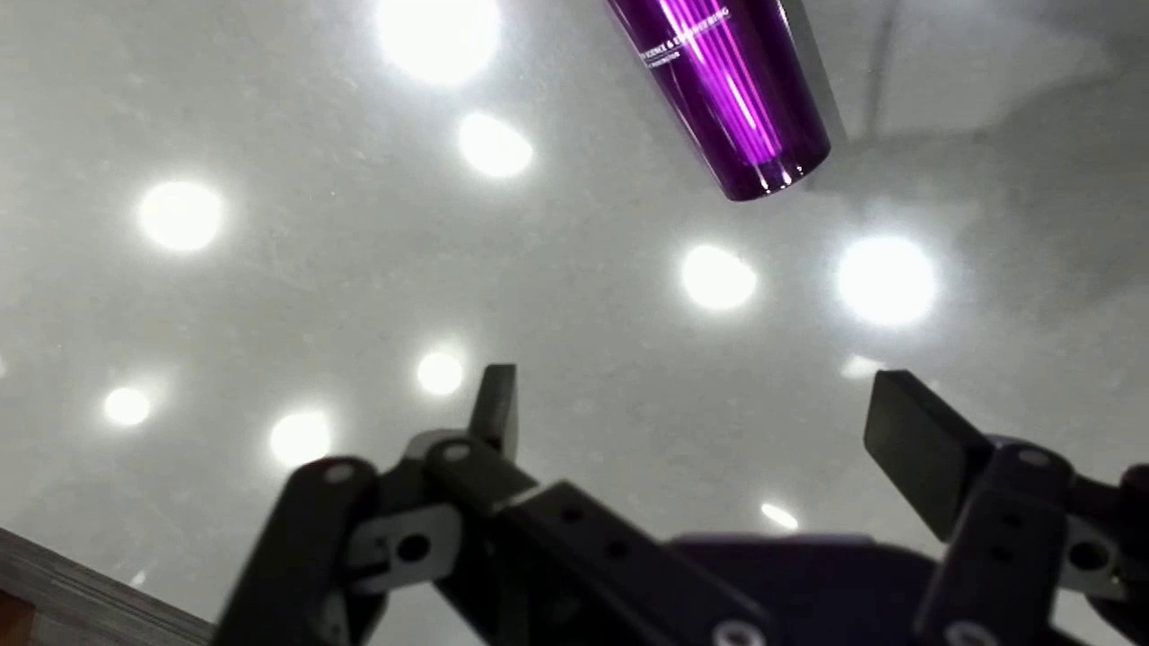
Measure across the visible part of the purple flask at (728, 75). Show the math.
Actual size ≈ 7.2 cm
Edge pixels: (674, 107), (791, 38)
Size in pixels = √((791 - 674)² + (107 - 38)²) = 136 px
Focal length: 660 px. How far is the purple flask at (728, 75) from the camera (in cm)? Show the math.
Depth = focal length × actual size / size in pixels = 660 × 7.2 / 136 = 34.9 cm
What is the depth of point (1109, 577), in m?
0.11
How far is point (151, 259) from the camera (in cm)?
53.1
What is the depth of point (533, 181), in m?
0.47
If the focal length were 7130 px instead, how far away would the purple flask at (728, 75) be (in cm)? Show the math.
Depth = focal length × actual size / size in pixels = 7130 × 7.2 / 136 = 377.5 cm
